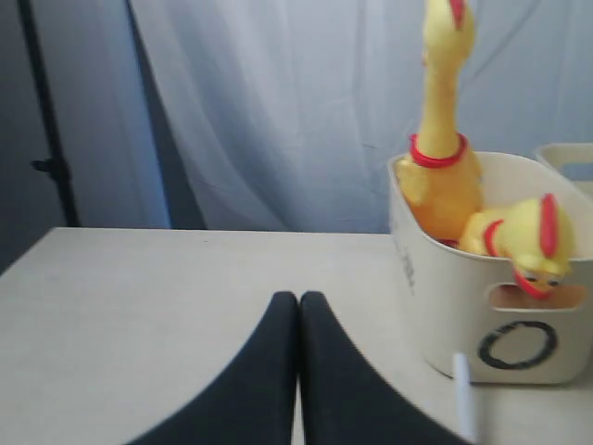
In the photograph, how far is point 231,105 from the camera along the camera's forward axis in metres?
0.82

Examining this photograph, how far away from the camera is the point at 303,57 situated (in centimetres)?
72.3

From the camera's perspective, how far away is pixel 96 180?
1.13m

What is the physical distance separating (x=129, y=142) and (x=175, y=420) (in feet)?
3.53

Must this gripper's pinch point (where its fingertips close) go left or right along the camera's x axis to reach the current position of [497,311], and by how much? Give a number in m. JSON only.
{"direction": "right", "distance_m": 0.163}

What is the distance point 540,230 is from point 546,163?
1.124 ft

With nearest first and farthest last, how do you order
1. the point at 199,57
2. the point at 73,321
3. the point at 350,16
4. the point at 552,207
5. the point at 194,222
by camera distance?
1. the point at 552,207
2. the point at 73,321
3. the point at 350,16
4. the point at 199,57
5. the point at 194,222

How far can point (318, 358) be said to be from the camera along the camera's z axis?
84 millimetres

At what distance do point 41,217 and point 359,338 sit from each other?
102.0cm

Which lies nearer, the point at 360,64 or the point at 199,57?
the point at 360,64

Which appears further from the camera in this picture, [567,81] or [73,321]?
[567,81]

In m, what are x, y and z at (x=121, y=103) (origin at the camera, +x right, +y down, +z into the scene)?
(-0.384, -0.218, 1.017)

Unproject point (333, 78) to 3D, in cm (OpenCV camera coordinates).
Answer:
(6.1, -19.7, 72.9)

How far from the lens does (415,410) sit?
6.9cm

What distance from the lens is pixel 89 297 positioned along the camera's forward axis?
1.818 ft

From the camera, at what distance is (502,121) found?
716 millimetres

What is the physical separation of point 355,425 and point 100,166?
1.16 metres

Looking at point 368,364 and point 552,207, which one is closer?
point 368,364

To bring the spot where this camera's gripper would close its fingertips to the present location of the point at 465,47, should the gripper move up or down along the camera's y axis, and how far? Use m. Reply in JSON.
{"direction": "up", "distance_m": 0.145}

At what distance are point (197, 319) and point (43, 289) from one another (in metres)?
0.21

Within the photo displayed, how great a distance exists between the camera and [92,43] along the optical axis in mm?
967

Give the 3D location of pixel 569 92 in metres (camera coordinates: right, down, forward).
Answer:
(0.410, -0.163, 0.688)

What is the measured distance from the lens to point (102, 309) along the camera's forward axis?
0.53 meters

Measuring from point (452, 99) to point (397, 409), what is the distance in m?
0.36

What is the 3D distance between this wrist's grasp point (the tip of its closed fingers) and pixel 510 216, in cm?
20.0

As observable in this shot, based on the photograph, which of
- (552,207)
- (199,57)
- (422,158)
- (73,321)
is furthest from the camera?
(199,57)

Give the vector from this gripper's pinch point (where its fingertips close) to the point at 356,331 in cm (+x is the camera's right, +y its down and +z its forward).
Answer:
(6.4, 10.8, 37.1)
